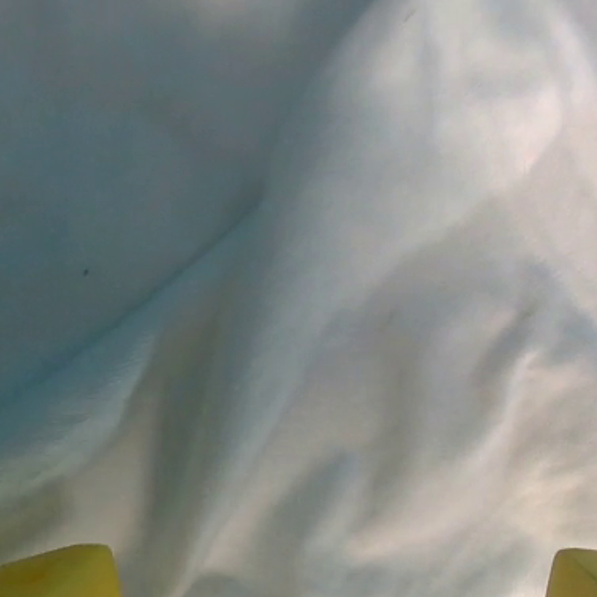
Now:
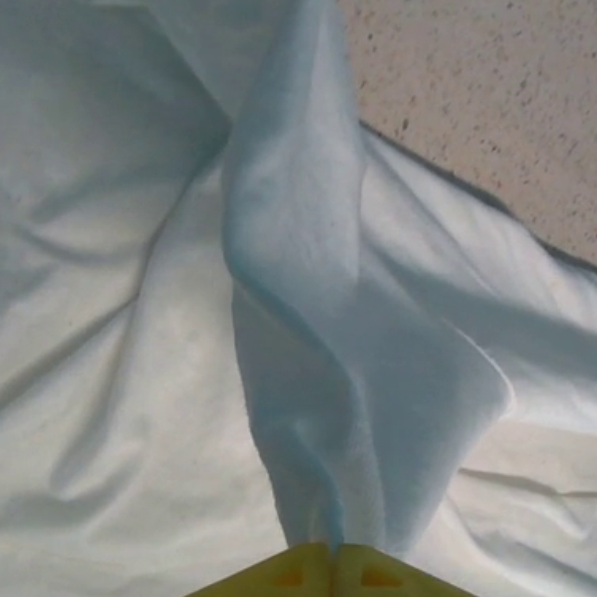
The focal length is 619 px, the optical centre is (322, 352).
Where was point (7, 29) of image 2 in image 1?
out of view
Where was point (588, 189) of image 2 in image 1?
out of view
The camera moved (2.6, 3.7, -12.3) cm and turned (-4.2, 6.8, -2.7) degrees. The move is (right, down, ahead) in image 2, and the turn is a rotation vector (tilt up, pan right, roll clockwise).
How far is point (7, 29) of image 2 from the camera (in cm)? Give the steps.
In image 1: out of view, so can't triangulate
Depth by eye ≈ 19.8 cm
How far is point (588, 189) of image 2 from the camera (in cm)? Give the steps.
In image 1: out of view, so can't triangulate
Depth by eye ≈ 37.2 cm
